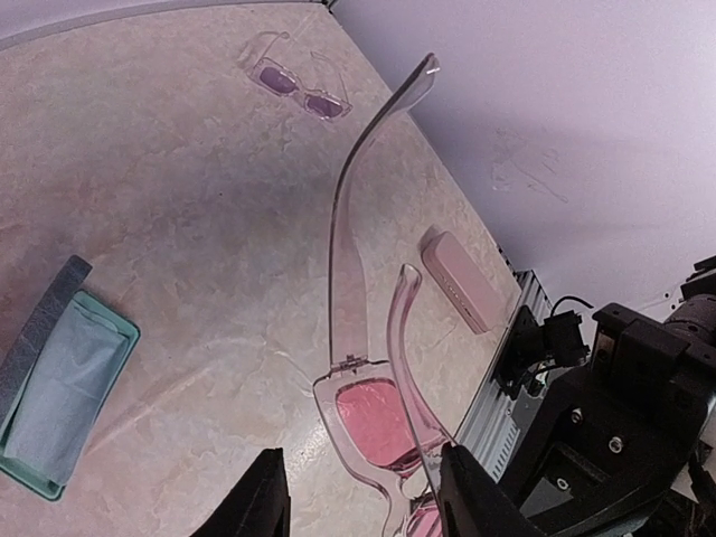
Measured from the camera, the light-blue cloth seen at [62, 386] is 23 centimeters away.
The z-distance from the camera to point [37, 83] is 28 centimeters.
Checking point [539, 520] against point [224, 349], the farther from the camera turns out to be point [224, 349].
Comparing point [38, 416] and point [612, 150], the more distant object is point [612, 150].
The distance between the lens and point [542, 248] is 77 centimeters.
